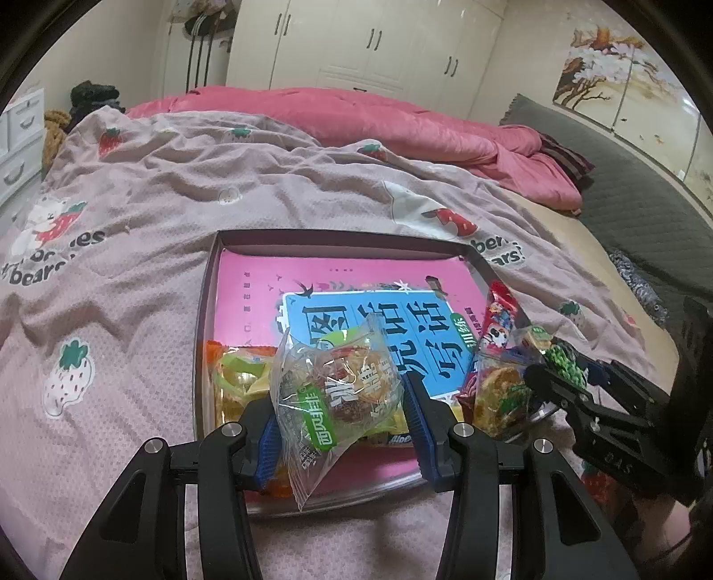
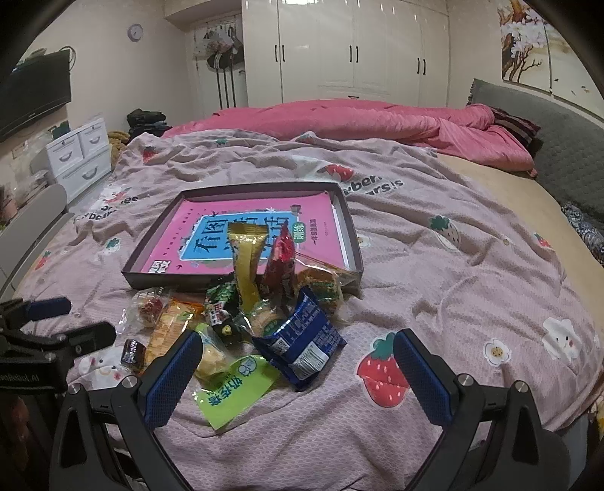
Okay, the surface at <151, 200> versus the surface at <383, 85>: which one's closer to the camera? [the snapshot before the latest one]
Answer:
The surface at <151, 200>.
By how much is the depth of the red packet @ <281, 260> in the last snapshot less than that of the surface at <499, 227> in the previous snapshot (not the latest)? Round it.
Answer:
26cm.
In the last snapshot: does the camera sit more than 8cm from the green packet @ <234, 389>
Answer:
Yes.
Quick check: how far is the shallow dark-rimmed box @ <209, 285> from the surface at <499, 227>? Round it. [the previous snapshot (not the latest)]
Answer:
Approx. 48cm.
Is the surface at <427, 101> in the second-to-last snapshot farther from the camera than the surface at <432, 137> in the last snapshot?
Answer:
Yes.
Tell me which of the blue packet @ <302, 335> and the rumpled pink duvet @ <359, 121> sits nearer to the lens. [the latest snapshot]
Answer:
The blue packet.
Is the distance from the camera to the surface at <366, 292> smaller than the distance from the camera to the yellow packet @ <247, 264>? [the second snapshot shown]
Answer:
No.
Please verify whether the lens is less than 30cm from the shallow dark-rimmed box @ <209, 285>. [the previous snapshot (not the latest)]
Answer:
Yes.
